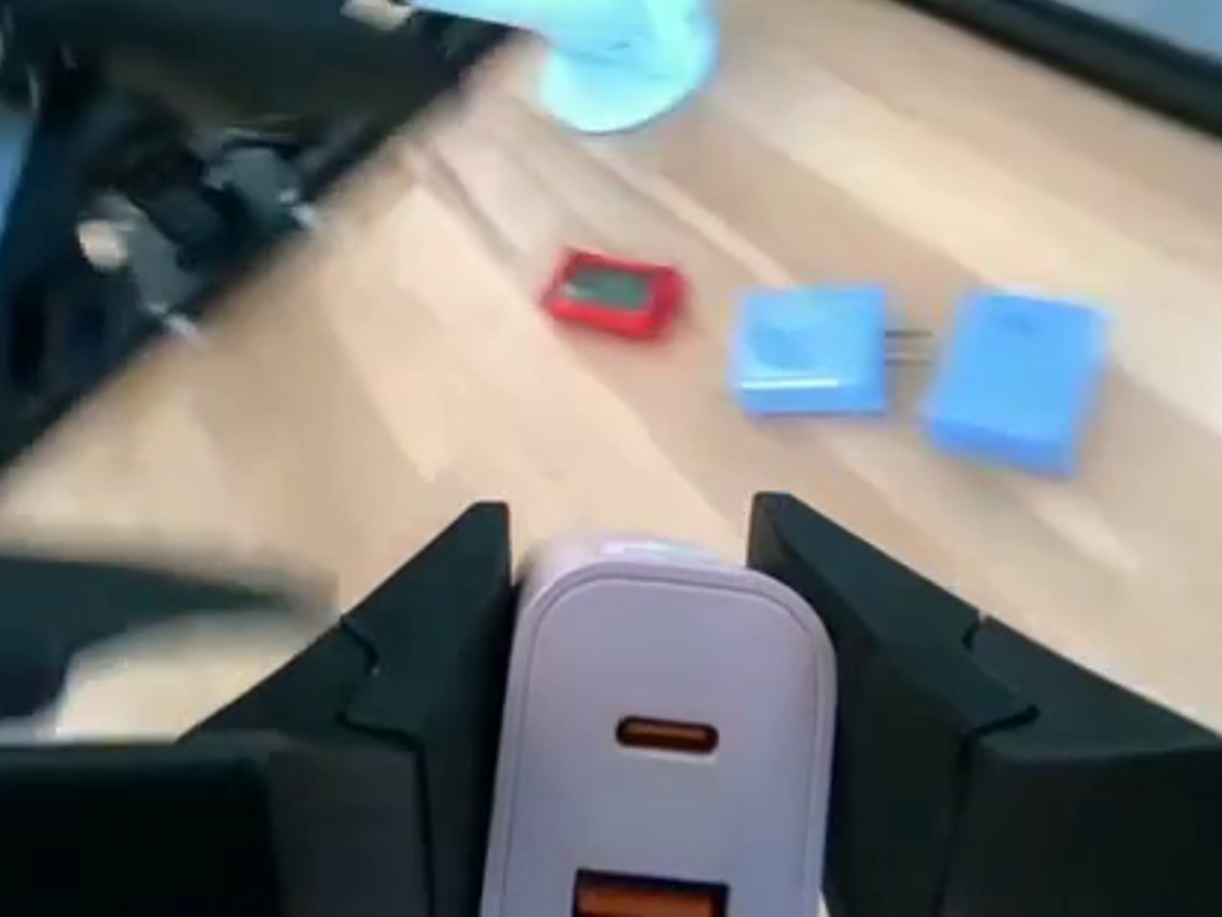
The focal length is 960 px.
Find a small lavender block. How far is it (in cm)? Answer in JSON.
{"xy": [664, 711], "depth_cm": 7.8}
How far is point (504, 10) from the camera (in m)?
0.454
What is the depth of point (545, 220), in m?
0.521
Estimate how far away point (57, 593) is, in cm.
10.9
